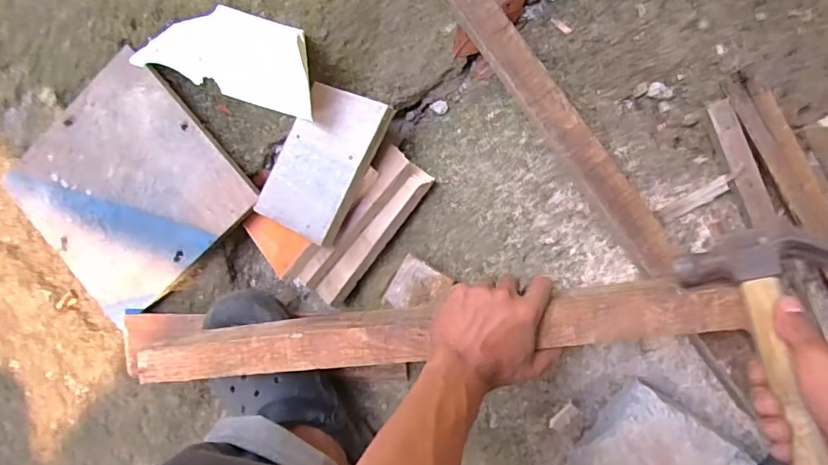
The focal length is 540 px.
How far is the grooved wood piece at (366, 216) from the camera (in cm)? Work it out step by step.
Edge pixels: (413, 163), (318, 296)
Physical size ~ 18.9 cm
Apparent size = sqrt((413 - 318)**2 + (296 - 163)**2) = 163 px
Distance from the camera = focal length * physical size / apparent size = 540 * 18.9 / 163 = 62.6 cm
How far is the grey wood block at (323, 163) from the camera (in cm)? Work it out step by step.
Edge pixels: (356, 94), (290, 230)
Physical size ~ 17.1 cm
Apparent size = sqrt((356 - 290)**2 + (230 - 94)**2) = 151 px
Distance from the camera = focal length * physical size / apparent size = 540 * 17.1 / 151 = 61.2 cm
